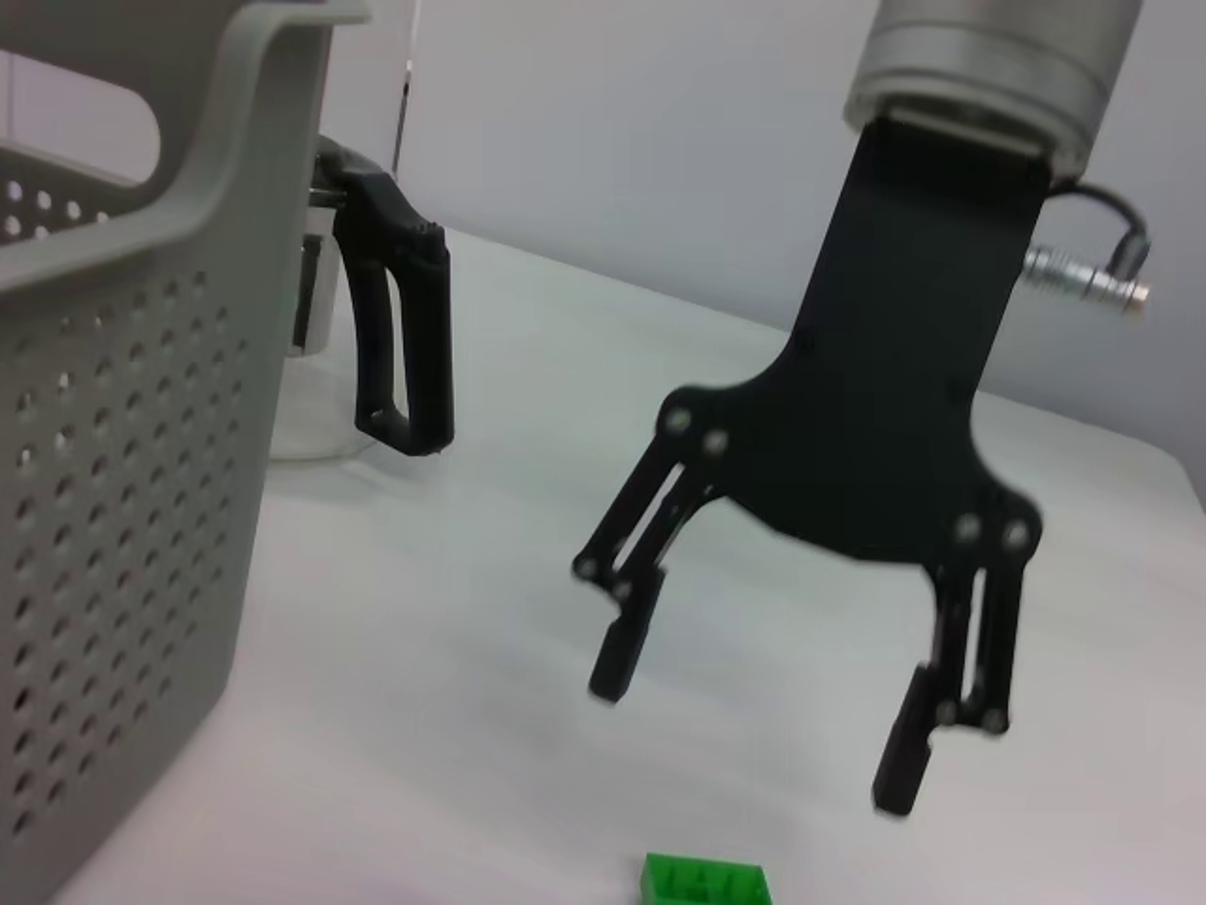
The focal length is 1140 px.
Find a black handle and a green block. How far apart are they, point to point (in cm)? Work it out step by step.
Black handle: at (383, 234), depth ≈ 43.1 cm
Green block: at (718, 875), depth ≈ 30.0 cm
Gap in the image plane ≈ 22.2 cm
Depth gap = 43.1 - 30.0 = 13.1 cm
Total distance = √(gap in the image plane² + depth gap²) = √(22.2² + 13.1²) = 25.8 cm
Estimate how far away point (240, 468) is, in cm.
28.0
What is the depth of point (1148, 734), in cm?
44.0
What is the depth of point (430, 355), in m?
0.445
